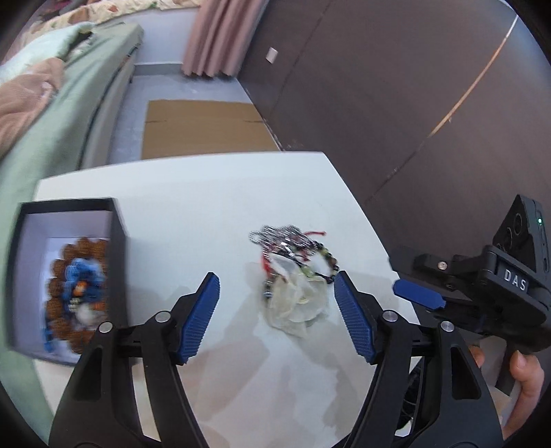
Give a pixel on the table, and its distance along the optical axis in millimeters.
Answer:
(214, 193), 228 millimeters

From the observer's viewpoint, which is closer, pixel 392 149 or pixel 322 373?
pixel 322 373

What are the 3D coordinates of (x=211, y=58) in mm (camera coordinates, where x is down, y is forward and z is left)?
(-1137, 1109, 447)

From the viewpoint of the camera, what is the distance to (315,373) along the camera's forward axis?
161 mm

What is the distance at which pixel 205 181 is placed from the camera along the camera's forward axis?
0.23 m

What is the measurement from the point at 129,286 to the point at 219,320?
0.274 ft

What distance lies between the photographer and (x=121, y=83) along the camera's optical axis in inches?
24.82

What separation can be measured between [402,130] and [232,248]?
0.62 meters

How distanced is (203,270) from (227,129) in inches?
39.80

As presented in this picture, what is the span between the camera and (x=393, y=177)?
0.59 m

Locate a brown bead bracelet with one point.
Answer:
[55, 307]

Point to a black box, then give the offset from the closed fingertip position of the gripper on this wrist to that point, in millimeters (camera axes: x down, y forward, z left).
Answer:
(117,221), offset (-35, -6, 116)

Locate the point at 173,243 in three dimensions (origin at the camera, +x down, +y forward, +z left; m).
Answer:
(0.020, 0.180, 0.096)

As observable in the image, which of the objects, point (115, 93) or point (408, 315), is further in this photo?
point (115, 93)

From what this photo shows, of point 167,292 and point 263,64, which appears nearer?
point 167,292

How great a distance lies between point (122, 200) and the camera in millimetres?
177

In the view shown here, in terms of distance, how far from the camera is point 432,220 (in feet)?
1.61

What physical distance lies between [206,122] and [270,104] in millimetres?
388

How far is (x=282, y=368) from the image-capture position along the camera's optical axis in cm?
15.6

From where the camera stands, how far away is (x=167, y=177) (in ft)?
0.70
